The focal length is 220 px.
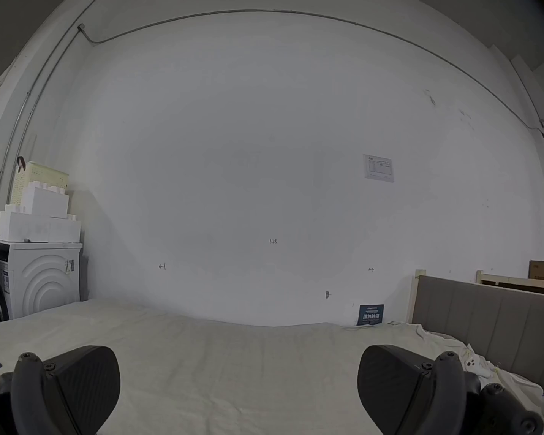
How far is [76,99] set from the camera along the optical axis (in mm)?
1279

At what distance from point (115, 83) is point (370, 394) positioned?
2232mm

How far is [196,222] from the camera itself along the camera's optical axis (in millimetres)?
1179

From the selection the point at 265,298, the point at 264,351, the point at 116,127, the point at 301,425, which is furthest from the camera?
the point at 116,127

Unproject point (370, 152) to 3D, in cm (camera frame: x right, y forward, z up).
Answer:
(65.9, 131.1, 43.5)

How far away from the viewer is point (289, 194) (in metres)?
1.232

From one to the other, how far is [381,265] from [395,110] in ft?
3.784

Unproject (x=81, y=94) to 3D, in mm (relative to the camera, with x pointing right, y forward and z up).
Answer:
(-1725, 1286, 1270)

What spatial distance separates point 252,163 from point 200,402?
3.826 ft

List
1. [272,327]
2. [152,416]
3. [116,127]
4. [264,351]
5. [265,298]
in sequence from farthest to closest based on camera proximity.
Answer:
[116,127]
[265,298]
[272,327]
[264,351]
[152,416]

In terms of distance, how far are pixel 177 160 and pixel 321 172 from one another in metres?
0.875

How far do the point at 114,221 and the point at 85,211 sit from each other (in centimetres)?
31.3

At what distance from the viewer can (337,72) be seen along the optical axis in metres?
1.391

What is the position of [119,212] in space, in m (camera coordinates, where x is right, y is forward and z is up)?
(-0.983, 1.162, 0.056)

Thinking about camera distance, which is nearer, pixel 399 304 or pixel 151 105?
pixel 399 304

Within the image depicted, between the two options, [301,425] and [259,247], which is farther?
[259,247]

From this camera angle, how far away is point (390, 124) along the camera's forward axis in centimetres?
135.8

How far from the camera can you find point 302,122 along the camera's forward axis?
4.272 ft

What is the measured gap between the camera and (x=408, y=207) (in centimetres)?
127.6

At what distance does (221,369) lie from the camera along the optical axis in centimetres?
55.6

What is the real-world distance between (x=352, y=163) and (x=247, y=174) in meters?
0.654

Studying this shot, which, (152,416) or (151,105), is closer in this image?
(152,416)

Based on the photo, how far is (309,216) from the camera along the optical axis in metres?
1.223
